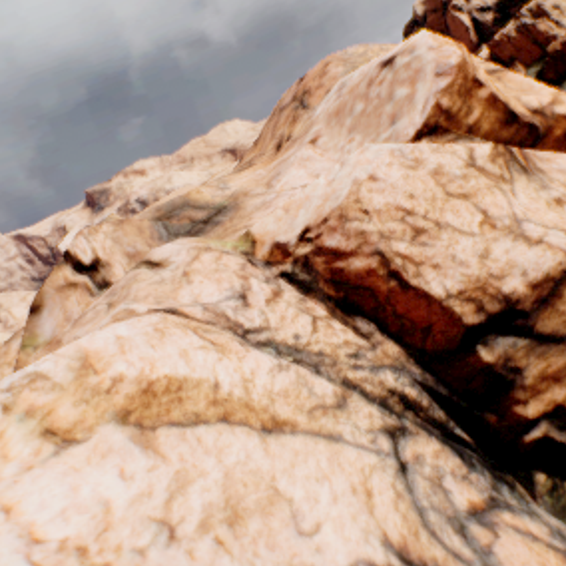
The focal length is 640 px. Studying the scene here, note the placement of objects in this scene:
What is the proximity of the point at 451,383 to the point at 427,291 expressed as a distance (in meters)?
1.96

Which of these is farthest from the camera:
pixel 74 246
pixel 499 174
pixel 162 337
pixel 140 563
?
pixel 74 246

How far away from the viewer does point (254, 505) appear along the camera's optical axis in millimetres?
8819

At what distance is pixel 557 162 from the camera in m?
15.8

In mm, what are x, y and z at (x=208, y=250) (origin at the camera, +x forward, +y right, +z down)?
(14737, -1780, -772)

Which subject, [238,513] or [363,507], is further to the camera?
[363,507]

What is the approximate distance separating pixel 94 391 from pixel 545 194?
10.8 m

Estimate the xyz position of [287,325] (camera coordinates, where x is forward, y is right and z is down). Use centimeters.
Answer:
(1287, 6, 85)

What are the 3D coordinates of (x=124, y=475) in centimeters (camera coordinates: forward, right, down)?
(859, -217, 261)

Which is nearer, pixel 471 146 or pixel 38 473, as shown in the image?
pixel 38 473

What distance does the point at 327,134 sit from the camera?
2044cm

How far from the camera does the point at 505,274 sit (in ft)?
42.4

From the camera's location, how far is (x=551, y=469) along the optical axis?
516 inches

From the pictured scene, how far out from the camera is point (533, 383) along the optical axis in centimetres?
1302

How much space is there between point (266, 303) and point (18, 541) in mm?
7077

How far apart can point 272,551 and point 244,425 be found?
2.11 metres

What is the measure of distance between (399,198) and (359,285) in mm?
2050

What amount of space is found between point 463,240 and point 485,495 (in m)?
4.92

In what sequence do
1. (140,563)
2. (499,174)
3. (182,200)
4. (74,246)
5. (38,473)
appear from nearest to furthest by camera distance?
(140,563)
(38,473)
(499,174)
(74,246)
(182,200)

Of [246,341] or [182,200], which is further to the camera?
[182,200]

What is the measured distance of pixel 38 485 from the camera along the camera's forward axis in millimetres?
8035

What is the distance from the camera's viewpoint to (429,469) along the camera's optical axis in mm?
11709

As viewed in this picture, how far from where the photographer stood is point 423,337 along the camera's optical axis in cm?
1336
